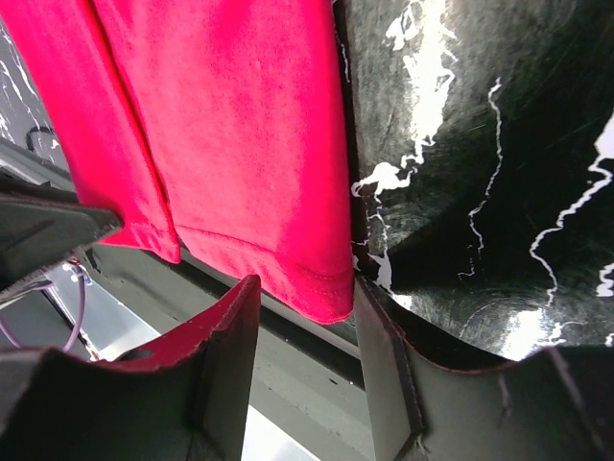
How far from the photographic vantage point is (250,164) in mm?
145

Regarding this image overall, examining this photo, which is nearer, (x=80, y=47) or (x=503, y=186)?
(x=503, y=186)

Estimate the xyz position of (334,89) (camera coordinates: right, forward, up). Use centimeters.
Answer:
(0.7, 10.9, 4.2)

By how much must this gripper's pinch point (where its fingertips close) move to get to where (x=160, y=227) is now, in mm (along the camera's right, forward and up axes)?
(-87, 74, 24)

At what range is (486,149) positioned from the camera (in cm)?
9.4

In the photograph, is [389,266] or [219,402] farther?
[389,266]

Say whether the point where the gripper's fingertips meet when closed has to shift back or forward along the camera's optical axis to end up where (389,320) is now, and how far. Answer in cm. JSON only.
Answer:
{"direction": "back", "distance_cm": 5.2}

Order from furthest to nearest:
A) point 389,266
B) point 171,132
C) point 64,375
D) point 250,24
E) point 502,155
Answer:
1. point 171,132
2. point 389,266
3. point 250,24
4. point 502,155
5. point 64,375

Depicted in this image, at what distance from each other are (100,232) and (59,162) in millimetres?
133

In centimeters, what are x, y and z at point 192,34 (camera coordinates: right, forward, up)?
(-4.1, 13.0, 7.0)

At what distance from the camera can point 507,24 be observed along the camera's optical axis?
7.8 cm

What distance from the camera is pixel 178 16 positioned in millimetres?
130

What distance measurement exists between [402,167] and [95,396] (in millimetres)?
95

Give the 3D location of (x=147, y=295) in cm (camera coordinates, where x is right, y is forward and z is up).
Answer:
(-14.8, 33.8, -5.5)

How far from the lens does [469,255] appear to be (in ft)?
0.372

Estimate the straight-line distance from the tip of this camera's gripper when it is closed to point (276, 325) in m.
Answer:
0.084

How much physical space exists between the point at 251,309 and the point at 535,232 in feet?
0.290

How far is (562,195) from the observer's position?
0.088 m

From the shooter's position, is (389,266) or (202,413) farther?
(389,266)

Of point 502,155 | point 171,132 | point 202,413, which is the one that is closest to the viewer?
point 202,413

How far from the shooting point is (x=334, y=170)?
121mm

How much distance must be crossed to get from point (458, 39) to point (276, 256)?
0.332ft

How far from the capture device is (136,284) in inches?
13.46

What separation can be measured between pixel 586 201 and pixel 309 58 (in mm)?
79

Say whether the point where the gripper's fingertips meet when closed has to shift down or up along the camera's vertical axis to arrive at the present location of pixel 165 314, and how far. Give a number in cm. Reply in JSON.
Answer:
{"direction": "down", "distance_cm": 5.2}

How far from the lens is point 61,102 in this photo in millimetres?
228
